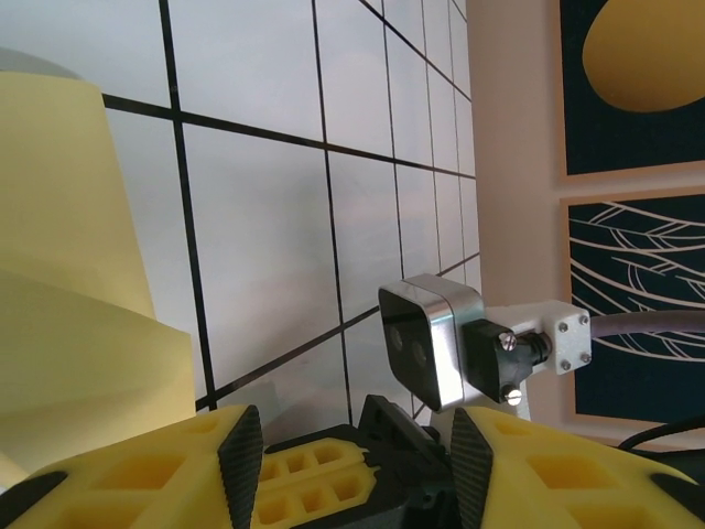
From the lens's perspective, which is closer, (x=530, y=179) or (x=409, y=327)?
(x=409, y=327)

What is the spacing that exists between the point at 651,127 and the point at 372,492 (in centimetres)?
61.6

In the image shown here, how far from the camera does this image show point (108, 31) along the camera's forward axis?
0.126 meters

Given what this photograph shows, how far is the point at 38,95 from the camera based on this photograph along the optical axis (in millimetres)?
109

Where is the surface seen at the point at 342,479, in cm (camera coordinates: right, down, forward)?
(-0.3, 7.2, 14.7)

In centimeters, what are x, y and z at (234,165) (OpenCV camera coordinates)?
(-4.6, -4.0, 17.2)

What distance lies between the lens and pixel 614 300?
59.7 cm

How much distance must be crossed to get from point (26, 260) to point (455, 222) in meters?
0.426

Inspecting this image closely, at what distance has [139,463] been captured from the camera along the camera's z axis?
0.071 meters

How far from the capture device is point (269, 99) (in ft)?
0.632

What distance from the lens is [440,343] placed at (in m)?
0.143

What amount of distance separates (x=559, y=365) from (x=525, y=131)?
54.9 cm

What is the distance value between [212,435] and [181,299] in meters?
0.081

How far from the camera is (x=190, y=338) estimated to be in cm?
15.0

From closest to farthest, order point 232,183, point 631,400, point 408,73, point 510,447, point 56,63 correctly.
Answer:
point 510,447, point 56,63, point 232,183, point 408,73, point 631,400

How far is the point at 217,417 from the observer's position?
0.084 m

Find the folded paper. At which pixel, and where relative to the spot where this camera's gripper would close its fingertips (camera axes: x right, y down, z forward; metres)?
(66, 276), offset (-0.076, -0.032, 0.020)

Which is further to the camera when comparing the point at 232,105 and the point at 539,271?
the point at 539,271
